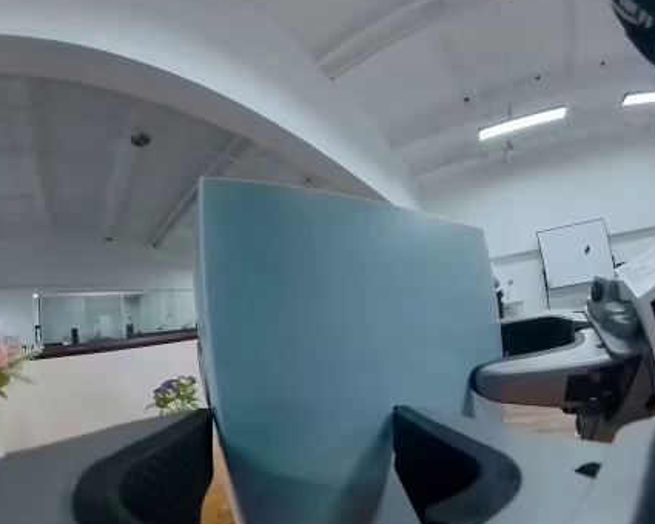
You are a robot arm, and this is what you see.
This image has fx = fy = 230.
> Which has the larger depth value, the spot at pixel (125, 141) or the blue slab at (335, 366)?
spot at pixel (125, 141)
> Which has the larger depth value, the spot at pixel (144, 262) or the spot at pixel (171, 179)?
spot at pixel (144, 262)
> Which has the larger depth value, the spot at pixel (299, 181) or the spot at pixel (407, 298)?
spot at pixel (299, 181)
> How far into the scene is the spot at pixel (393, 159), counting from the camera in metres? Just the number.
3.41
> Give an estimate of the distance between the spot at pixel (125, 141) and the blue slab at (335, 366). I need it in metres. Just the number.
3.63
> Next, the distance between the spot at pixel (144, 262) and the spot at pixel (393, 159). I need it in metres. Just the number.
5.65
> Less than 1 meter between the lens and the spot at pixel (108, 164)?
No.
